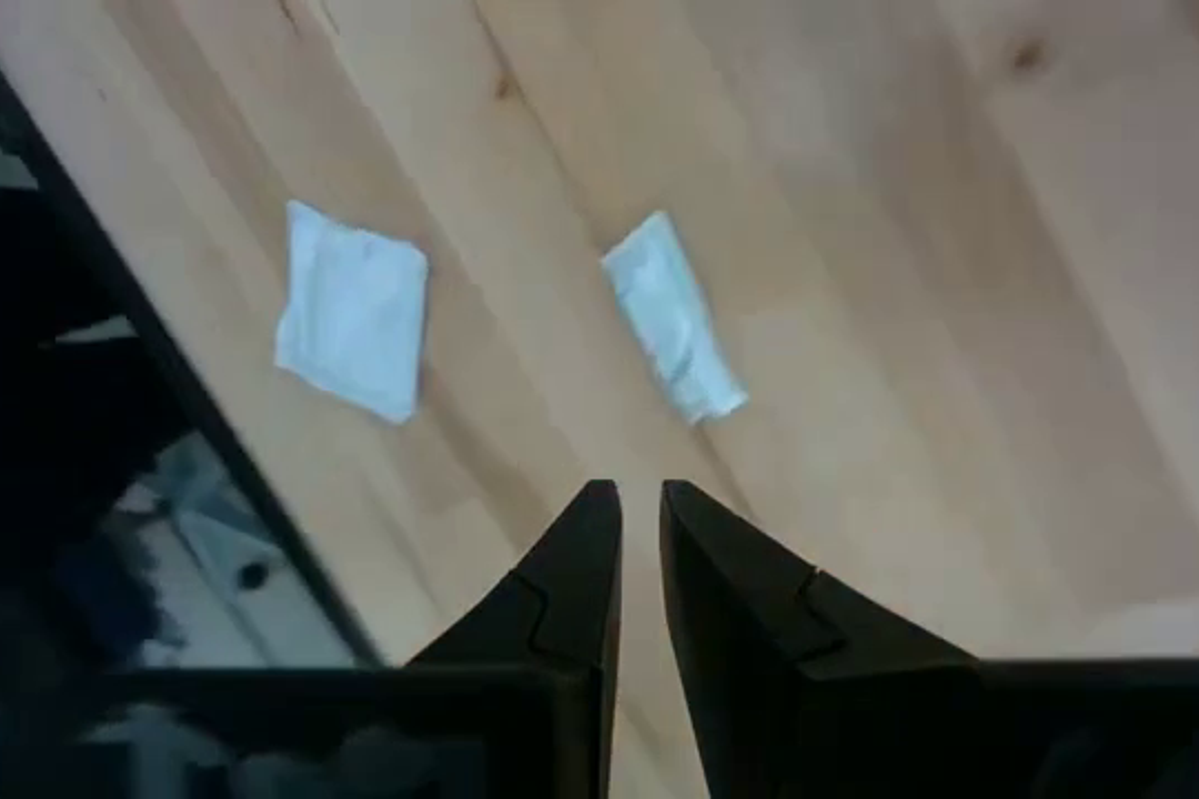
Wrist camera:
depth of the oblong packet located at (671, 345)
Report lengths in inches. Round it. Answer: Around 8 in
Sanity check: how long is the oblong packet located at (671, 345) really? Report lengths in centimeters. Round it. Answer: Around 5 cm
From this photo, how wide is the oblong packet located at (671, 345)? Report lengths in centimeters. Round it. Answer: Around 2 cm
